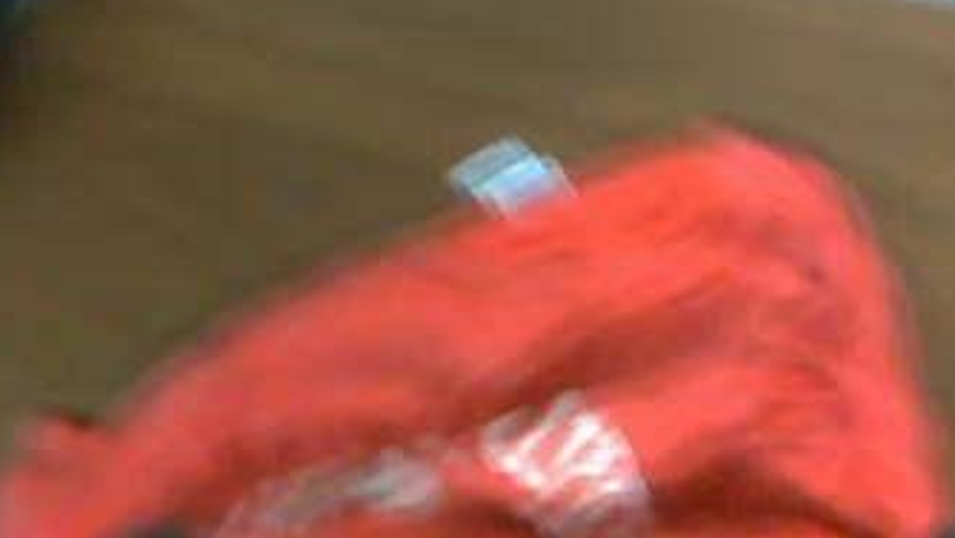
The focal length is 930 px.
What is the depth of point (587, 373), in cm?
38.0
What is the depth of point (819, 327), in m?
0.37
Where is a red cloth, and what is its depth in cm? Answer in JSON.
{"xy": [541, 462], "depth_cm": 34.0}
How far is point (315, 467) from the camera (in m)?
0.38
